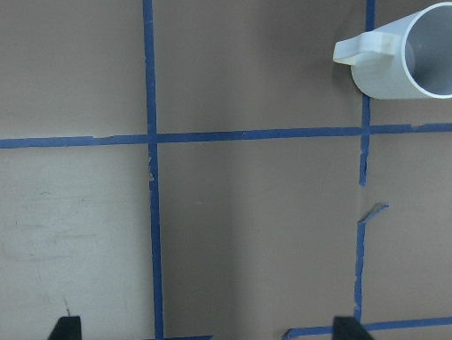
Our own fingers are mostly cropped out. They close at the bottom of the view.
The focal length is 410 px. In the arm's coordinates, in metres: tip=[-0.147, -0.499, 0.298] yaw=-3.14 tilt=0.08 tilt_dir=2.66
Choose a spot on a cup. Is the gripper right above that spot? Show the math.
Cup: pixel (399, 60)
Where the gripper would land: (164, 192)
Gap right in the image ≈ 0.202 m
Gap up in the image ≈ 0.130 m
Image right, in the arm's axes = (cos(yaw), sin(yaw)) = (cos(-3.14), sin(-3.14)) = (-1.000, -0.002)
Image up, in the arm's axes = (-sin(yaw), cos(yaw)) = (0.002, -1.000)
Move = gap right * image right + gap up * image up = 0.202 * (-1.000, -0.002) + 0.130 * (0.002, -1.000) = (-0.202, -0.130) m
Target = tip + move = (-0.147, -0.499) + (-0.202, -0.130) = (-0.349, -0.629) m
Length of the move = sqrt((-0.202)^2 + (-0.130)^2) = 0.240 m
Lined up (within 0.02 m)? 0.240 >= 0.02, so no
